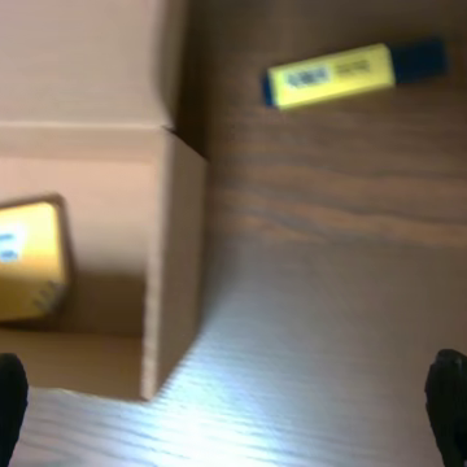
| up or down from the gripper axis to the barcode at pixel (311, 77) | Up. |
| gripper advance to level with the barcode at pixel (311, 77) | 0.22 meters. |
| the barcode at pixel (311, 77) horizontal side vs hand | Right. |
